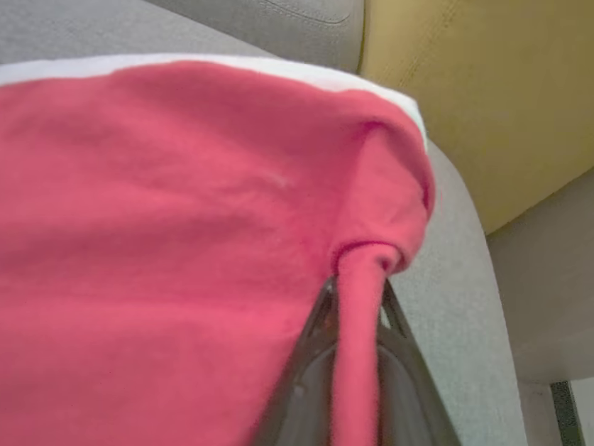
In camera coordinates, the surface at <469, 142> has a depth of 38.8 centimeters.
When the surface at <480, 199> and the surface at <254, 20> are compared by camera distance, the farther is the surface at <480, 199>.
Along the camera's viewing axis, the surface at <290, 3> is 39.3 centimeters out.
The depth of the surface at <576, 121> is 34.3 centimeters.
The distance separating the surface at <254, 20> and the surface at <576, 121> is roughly 35.3 centimeters.
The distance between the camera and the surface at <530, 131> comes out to 36.2 centimeters.
